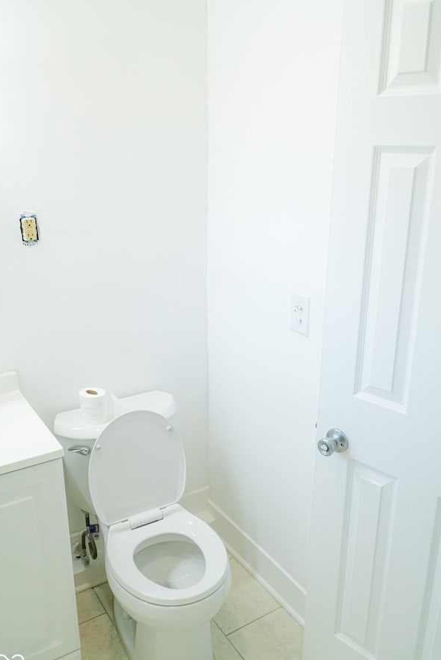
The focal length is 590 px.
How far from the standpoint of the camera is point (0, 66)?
1760 millimetres

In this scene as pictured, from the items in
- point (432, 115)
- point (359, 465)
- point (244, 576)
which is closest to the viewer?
point (432, 115)

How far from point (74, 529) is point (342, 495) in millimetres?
1145

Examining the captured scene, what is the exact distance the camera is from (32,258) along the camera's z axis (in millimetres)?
1949

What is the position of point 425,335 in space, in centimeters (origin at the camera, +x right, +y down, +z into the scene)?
(47, 1, 135)

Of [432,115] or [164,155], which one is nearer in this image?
[432,115]

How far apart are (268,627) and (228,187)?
159cm

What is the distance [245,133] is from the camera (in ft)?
6.57

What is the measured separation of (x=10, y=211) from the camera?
1877mm

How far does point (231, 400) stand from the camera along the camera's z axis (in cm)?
235

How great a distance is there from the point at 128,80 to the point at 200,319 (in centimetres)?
93

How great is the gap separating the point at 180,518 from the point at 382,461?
2.69 ft

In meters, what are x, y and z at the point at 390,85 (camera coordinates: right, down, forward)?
(0.38, -0.55, 1.32)

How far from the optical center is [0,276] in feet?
6.25

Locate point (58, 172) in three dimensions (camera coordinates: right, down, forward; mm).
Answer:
(-534, -521, 1934)

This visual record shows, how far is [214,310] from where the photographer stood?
2.36 m

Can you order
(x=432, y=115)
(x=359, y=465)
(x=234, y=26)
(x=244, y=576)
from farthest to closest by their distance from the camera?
(x=244, y=576) → (x=234, y=26) → (x=359, y=465) → (x=432, y=115)

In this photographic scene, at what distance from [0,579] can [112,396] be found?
695 mm

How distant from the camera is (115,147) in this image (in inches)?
79.9

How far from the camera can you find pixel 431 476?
142 cm

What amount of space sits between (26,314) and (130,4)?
1.08 m

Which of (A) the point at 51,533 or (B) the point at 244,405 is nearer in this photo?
(A) the point at 51,533

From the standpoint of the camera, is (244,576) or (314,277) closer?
(314,277)
